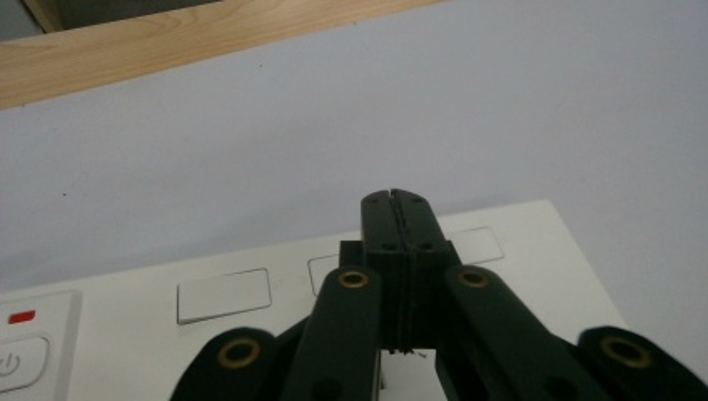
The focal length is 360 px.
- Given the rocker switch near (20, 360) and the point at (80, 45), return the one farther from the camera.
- the point at (80, 45)
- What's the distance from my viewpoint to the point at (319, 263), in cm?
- 12.9 centimeters
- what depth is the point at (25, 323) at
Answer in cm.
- 10.8 centimeters
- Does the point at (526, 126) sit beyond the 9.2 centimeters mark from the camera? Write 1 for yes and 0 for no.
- 1
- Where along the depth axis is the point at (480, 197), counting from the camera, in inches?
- 7.3 inches
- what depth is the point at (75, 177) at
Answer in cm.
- 16.8 centimeters
